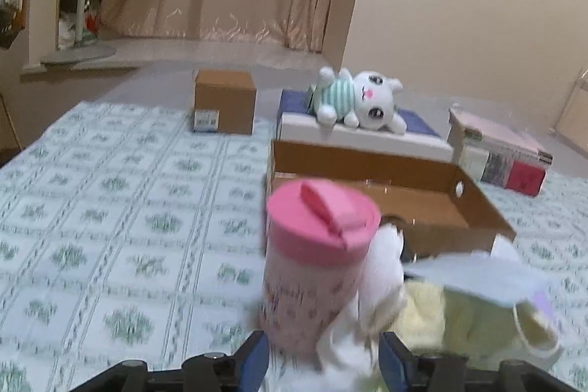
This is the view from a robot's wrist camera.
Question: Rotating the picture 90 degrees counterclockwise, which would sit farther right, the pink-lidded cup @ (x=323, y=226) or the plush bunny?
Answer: the pink-lidded cup

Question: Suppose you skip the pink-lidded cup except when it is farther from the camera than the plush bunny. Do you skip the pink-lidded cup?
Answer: yes

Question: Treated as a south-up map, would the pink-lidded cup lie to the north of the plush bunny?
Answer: yes

